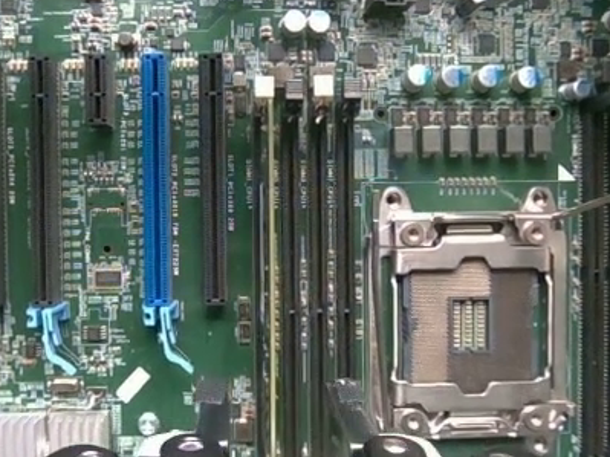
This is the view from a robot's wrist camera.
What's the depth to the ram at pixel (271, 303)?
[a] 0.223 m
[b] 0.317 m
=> a
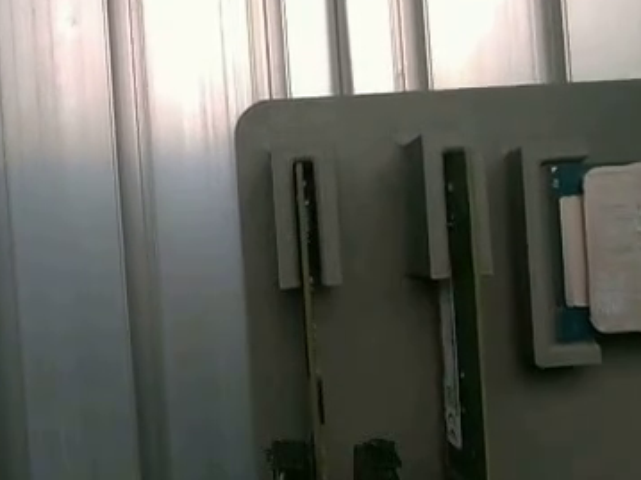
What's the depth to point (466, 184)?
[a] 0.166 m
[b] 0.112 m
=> a
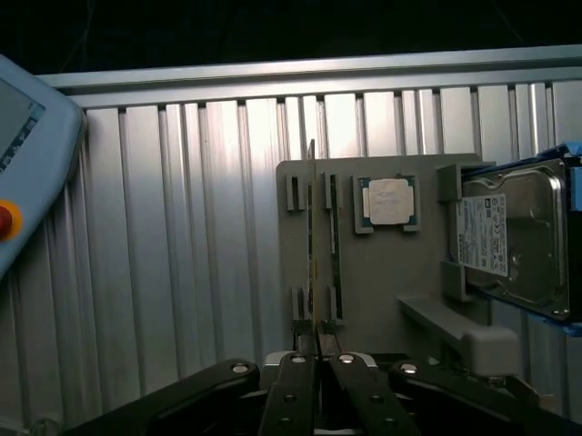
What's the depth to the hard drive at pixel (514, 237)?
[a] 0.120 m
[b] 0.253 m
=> b
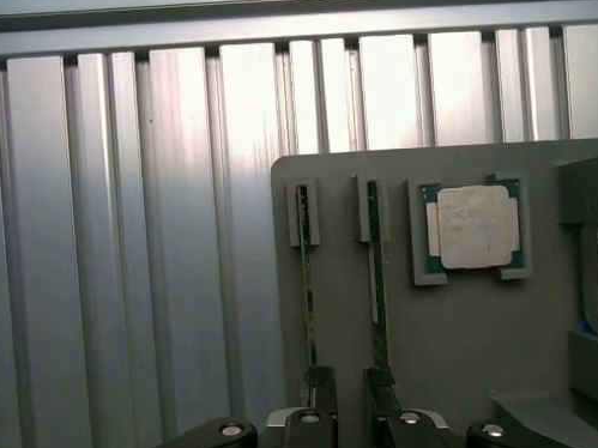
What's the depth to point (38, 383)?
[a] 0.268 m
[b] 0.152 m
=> a
